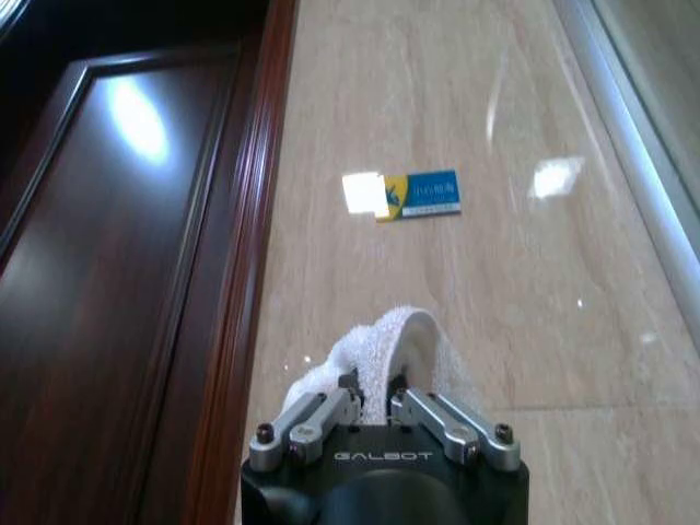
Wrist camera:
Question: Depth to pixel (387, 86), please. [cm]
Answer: 62.9 cm.

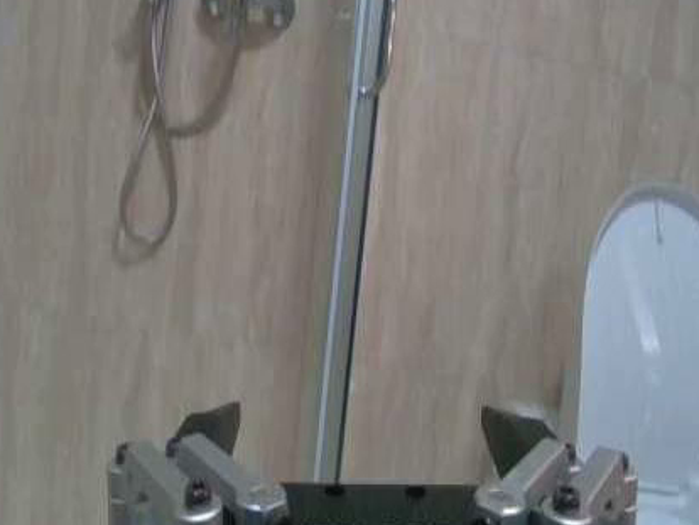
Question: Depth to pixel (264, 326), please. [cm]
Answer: 125.7 cm.

